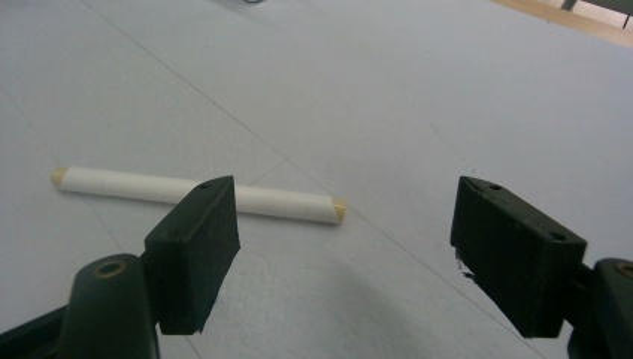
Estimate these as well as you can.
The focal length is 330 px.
- Tell me by how much pixel (338, 109) is farther from the camera than pixel (556, 278). Answer in a sentence.
- That's about 15.0cm.
- Tell me by how much pixel (565, 18) is farther from the camera than pixel (167, 338). Answer in a sentence.
- That's about 23.4cm.
- Tell me by how much pixel (239, 106) is farther from the camera than the white stick at (150, 187). Answer in a sentence.
- That's about 5.6cm.
- Tell me by how much pixel (529, 130) is farther from the camera than pixel (479, 326). Answer in a sentence.
- That's about 7.9cm.
